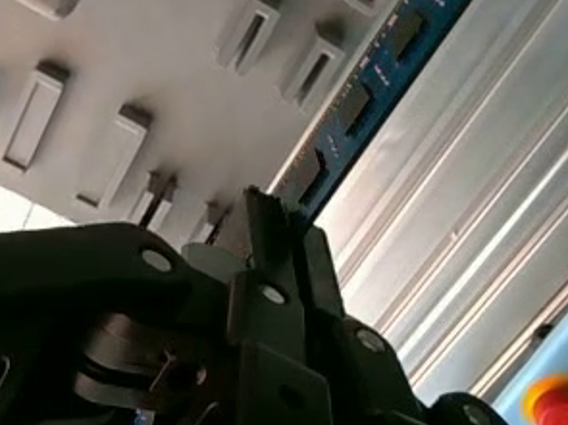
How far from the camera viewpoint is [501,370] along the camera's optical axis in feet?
1.593

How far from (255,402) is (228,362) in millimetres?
14

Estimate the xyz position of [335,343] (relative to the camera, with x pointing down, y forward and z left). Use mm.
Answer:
(22, 128, -9)

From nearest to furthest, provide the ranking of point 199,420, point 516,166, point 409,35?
point 199,420, point 409,35, point 516,166

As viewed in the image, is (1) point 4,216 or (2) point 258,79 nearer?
(2) point 258,79

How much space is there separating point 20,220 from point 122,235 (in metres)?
0.341

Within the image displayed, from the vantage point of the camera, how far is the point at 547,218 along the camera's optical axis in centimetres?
44.6

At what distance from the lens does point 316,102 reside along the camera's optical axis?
0.406 m

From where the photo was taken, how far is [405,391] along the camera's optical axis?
0.123m

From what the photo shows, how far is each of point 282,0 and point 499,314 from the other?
0.227 m

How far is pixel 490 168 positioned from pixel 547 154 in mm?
31

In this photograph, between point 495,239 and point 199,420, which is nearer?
point 199,420

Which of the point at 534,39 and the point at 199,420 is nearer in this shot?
the point at 199,420

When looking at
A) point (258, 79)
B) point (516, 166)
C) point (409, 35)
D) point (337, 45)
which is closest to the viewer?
point (409, 35)

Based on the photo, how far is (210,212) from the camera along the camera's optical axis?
0.422 m

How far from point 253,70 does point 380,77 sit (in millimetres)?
238

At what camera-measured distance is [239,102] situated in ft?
1.329

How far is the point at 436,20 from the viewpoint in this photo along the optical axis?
0.162 m

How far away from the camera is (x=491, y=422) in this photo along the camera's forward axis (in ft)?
0.410

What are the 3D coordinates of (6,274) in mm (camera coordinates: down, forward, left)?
(8, 96, 36)

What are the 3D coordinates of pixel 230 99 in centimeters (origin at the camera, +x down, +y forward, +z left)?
(-5.8, 40.4, 2.9)

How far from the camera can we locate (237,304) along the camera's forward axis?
119 millimetres
